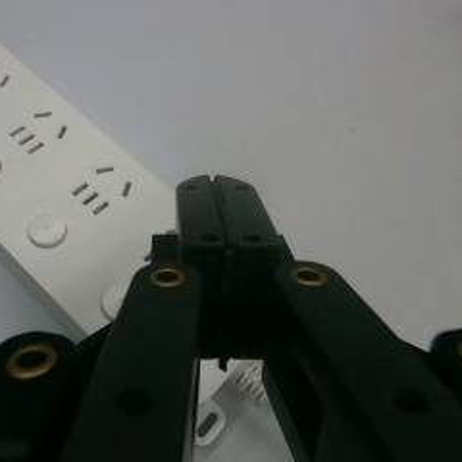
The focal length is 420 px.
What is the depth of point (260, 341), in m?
0.09
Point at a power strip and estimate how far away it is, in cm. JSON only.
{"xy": [64, 206], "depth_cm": 17.0}
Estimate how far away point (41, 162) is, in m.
0.18
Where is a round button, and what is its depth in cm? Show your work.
Position in the image: (49, 226)
Edges: (29, 231), (66, 231)
Span in the image = 66 - 29 = 37 px
Physical span: about 1.4 cm
Depth = focal length * physical span / span in the image = 420 * 1.4 / 37 = 15.9 cm
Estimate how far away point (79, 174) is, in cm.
17.9
